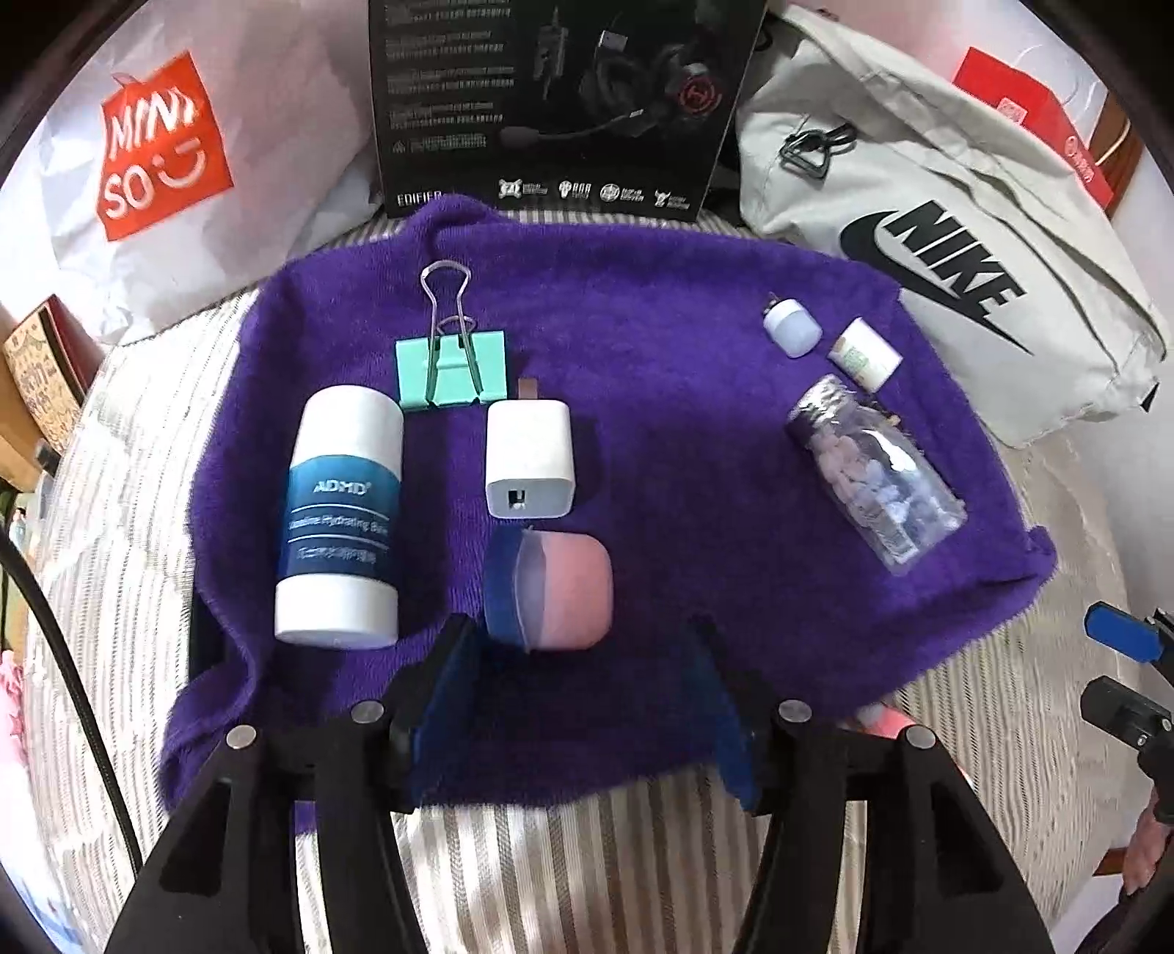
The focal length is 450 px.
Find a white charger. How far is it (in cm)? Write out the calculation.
Pixel: (527, 432)
Endpoints: (486, 451), (571, 447)
Size in pixels = √((571 − 486)² + (451 − 447)²) = 85 px
Real size ≈ 2.5 cm
Distance from the camera = focal length × real size / size in pixels = 450 × 2.5 / 85 = 13.2 cm
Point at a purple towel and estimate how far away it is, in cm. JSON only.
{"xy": [637, 326], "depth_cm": 19.3}
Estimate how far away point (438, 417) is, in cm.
16.0
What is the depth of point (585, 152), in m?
0.21
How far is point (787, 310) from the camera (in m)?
0.19
